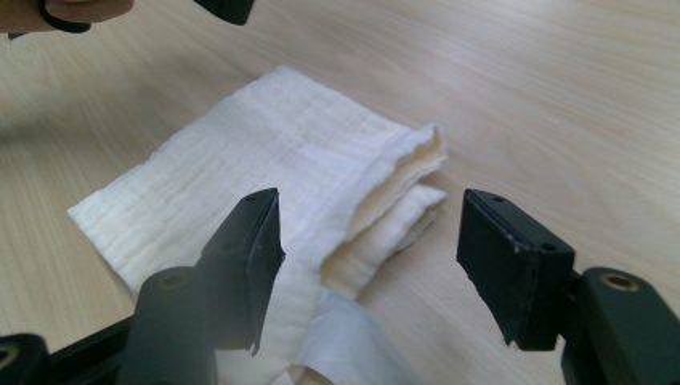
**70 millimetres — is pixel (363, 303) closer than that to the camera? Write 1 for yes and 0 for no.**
0

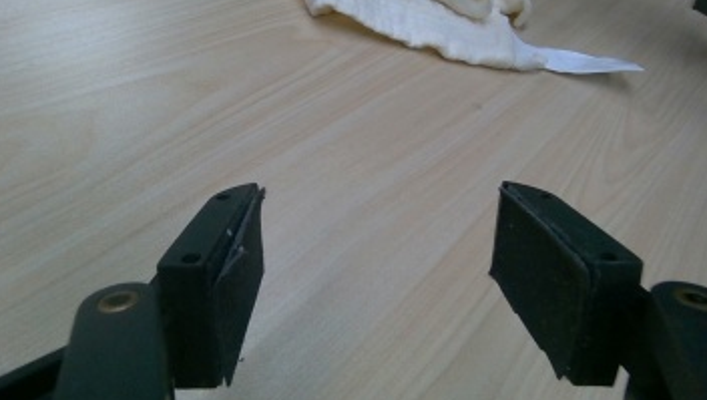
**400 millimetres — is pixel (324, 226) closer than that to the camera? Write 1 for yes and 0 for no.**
1

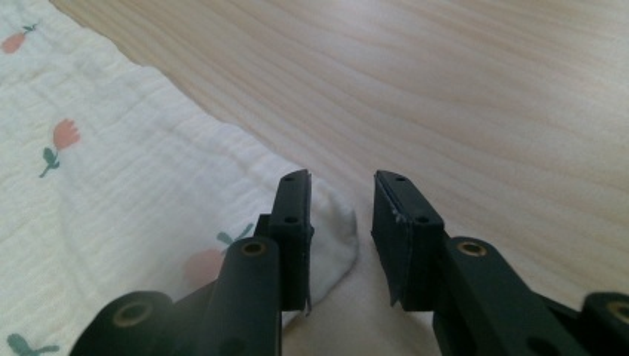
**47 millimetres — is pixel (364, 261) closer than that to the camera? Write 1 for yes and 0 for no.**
0

